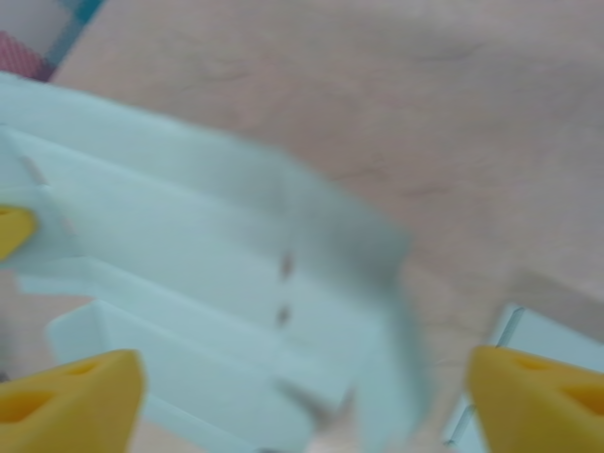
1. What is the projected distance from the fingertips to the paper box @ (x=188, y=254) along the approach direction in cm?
9.5 centimetres.
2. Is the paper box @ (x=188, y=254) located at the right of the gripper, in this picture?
No.
